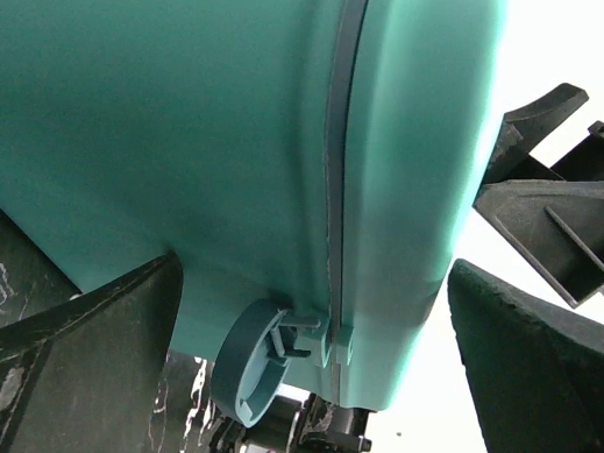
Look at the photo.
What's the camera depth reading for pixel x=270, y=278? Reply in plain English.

Depth: 14.0 cm.

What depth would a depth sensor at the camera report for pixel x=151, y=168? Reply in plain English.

About 11.6 cm.

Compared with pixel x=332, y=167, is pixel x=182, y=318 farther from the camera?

Yes.

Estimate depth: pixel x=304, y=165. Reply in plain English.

Approximately 9.7 cm.

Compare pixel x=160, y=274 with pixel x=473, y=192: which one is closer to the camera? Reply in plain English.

Pixel x=473, y=192 is nearer.

